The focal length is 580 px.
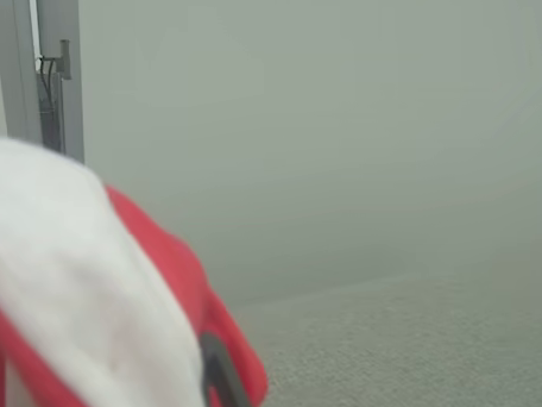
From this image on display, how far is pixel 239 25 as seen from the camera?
0.62m

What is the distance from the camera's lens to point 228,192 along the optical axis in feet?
2.26

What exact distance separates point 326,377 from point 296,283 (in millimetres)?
444

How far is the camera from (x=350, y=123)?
0.72 m

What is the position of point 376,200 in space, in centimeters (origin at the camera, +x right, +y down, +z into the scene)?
(13.5, -0.1, 79.7)

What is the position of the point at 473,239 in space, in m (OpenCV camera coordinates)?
(0.297, 0.057, 0.913)

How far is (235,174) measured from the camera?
0.68 m

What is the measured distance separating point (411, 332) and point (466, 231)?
20.66 inches

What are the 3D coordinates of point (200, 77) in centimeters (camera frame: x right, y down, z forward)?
(-7.3, -12.5, 61.8)

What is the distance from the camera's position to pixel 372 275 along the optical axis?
850 mm

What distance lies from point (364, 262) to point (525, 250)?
0.911 ft

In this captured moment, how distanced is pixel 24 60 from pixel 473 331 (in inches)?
17.16

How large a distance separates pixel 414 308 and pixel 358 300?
41mm

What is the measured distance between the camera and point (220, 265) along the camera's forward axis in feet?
2.37

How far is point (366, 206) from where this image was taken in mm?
793

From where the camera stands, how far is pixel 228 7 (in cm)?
60.3

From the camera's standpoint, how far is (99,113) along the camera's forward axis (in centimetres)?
58.5
